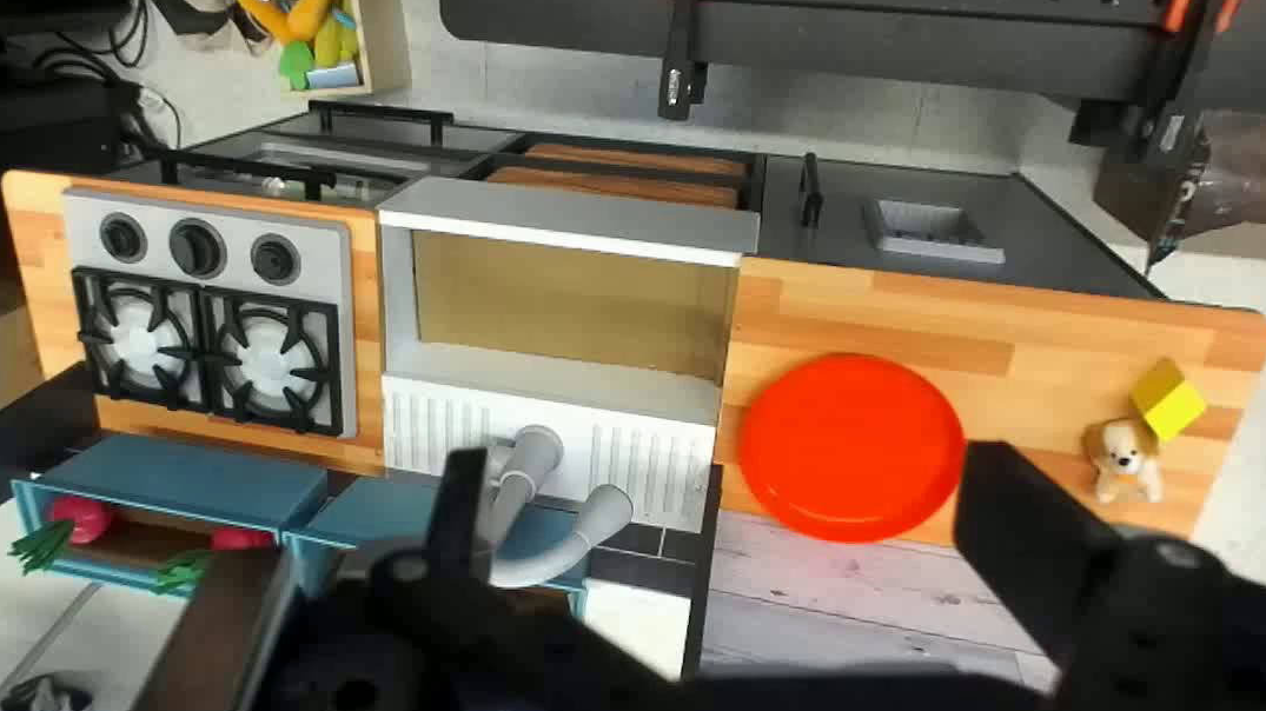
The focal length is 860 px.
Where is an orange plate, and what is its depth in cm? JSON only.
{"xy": [852, 446], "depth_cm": 76.7}
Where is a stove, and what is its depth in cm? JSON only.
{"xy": [217, 320], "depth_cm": 88.4}
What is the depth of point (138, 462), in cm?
90.9
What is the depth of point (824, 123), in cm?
129.5
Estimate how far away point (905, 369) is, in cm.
73.3
